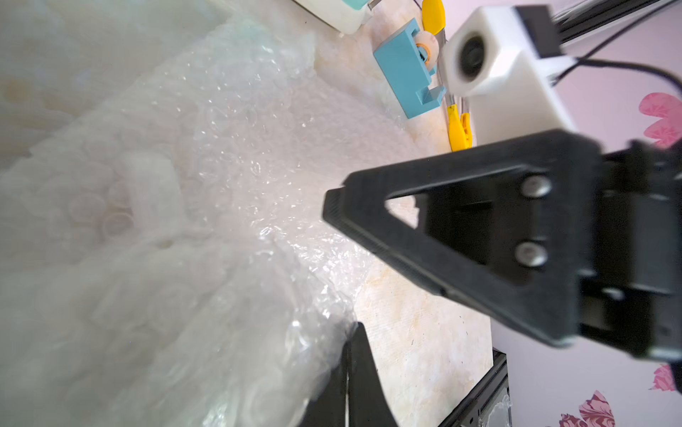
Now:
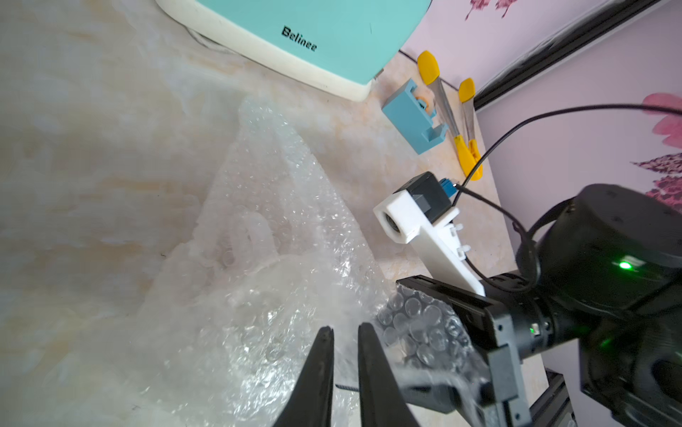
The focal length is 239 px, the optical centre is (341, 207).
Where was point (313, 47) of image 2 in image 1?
out of view
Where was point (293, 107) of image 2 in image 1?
[254, 17]
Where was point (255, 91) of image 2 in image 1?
out of view
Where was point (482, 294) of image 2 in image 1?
moved
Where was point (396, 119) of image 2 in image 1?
[388, 69]
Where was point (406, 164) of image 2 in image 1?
[393, 129]
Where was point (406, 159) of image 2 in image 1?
[393, 122]
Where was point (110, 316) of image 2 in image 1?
out of view
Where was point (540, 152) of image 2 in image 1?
hidden
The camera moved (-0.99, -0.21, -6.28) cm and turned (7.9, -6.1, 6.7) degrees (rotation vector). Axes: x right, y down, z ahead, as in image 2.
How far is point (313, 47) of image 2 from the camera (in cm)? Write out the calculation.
Same point in image 1: out of view, so can't triangulate
Depth ~ 28.7 cm
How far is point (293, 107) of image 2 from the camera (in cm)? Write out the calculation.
Same point in image 1: (254, 17)
Lens distortion: small, but non-square pixels can throw off triangulation
Depth ~ 32.0 cm
